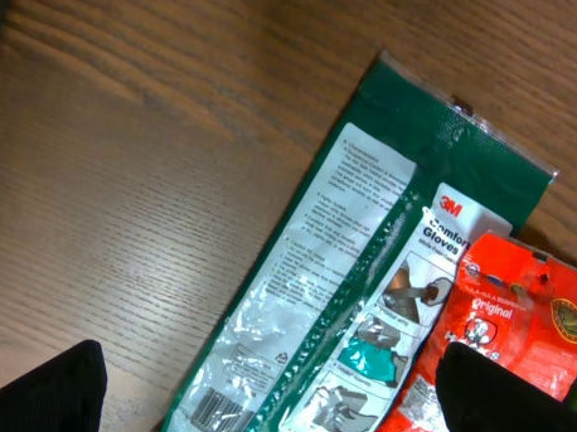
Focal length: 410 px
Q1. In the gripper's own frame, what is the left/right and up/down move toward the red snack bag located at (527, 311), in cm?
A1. 15.9 to the right; 8.9 down

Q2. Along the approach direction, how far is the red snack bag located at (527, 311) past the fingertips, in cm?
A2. 12.9

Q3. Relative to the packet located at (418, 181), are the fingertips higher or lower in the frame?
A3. lower

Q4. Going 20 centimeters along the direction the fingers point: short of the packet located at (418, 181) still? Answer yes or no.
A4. no

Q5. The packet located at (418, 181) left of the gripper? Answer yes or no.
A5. no

